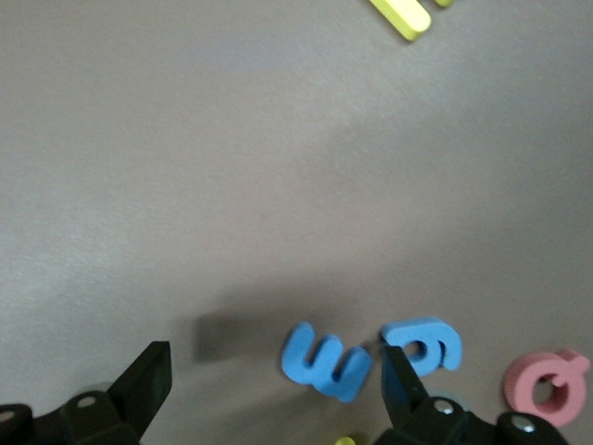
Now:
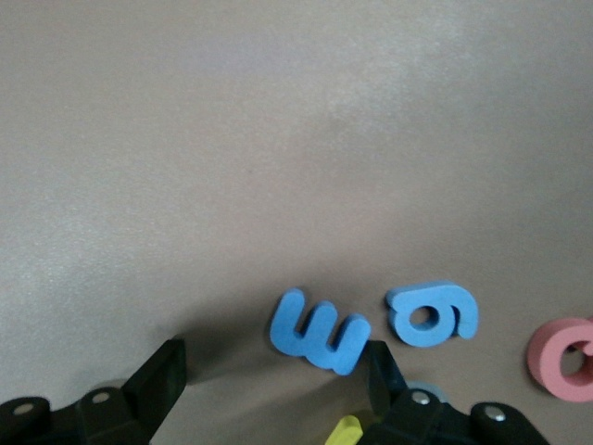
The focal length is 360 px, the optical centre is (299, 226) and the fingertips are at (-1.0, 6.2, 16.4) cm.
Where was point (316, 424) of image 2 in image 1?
out of view
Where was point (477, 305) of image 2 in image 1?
[461, 340]
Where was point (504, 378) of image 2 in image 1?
[483, 406]
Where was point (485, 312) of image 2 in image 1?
[468, 347]
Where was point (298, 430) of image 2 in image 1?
out of view
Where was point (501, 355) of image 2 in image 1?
[481, 385]
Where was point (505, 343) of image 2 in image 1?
[484, 374]
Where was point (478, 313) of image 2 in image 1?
[462, 348]
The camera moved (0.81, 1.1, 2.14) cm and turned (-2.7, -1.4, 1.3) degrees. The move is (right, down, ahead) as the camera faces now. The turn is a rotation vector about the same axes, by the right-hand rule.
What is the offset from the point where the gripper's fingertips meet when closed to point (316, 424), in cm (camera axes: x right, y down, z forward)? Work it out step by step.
Match in image 1: out of view, so can't triangulate
Depth ≈ 14.9 cm
Right of the camera = (x - centre x) · depth / focal length = (316 - 299) · 14.9 / 360 = 0.7 cm
Down from the camera = (y - centre y) · depth / focal length = (424 - 226) · 14.9 / 360 = 8.2 cm
Offset = (right, down, depth) - fingertips = (0.7, 8.2, 14.9) - (-1.0, 6.2, 16.4) = (1.7, 2.0, -1.5) cm
If I closed now, would that point be between the fingertips? no
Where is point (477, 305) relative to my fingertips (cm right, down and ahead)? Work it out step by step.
Match in image 1: (461, 340)
Lens distortion: small
With the camera's turn undone = (461, 340) rotated by (2.7, 1.4, -1.3) degrees = (472, 319)
Shift in y = 319 - 305 = 14 px
Pixels from centre = 319 - 226 = 93 px
Depth = (focal length · move down - pixels from centre · move ahead) / shift = (360 · 1.1 - 93 · 2.14) / 14 = (396 - 199.02) / 14 = 196.98 / 14 = 14.1 cm
Right of the camera = (x - centre x) · depth / focal length = (477 - 299) · 14.1 / 360 = 7.0 cm
Down from the camera = (y - centre y) · depth / focal length = (305 - 226) · 14.1 / 360 = 3.1 cm
Offset = (right, down, depth) - fingertips = (7.0, 3.1, 14.1) - (-1.0, 6.2, 16.4) = (8.0, -3.1, -2.3) cm
If I closed now, would that point be between the fingertips? no
